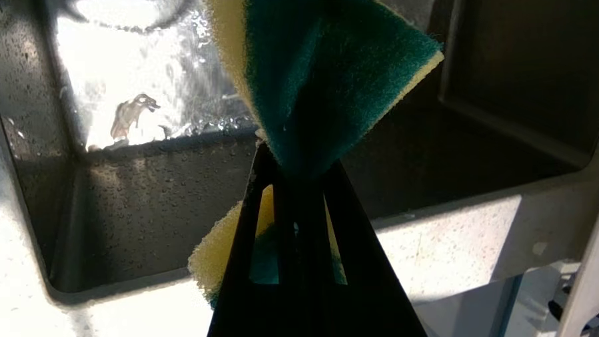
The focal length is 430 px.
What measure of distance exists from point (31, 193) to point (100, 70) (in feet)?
0.634

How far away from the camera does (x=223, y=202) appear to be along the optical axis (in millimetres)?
390

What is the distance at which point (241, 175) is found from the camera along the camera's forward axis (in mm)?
436

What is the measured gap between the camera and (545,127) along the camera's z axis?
492 millimetres

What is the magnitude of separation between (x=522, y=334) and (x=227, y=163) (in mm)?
443

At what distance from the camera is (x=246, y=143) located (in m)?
0.497

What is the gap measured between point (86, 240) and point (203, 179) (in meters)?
0.128

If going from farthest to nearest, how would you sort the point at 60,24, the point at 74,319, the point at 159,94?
the point at 159,94 → the point at 60,24 → the point at 74,319

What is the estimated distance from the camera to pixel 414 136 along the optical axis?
533 mm

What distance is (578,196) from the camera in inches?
18.23

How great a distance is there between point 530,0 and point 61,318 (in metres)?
0.537

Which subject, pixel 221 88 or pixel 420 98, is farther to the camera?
pixel 420 98

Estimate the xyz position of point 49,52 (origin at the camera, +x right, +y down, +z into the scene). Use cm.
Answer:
(-23.5, -10.9, 38.0)

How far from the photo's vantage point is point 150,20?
0.418 meters

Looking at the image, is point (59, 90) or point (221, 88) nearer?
point (59, 90)

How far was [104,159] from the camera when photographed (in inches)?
17.40

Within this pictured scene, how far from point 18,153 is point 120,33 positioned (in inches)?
8.18

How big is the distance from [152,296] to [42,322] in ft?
0.233

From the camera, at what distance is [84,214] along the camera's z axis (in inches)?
14.14

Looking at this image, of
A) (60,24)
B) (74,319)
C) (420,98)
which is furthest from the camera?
(420,98)

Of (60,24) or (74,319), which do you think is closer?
(74,319)

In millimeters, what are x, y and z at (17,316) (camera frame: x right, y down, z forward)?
(-179, 94, 253)

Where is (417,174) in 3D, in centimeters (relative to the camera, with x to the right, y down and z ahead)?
(11.7, 0.7, 45.2)
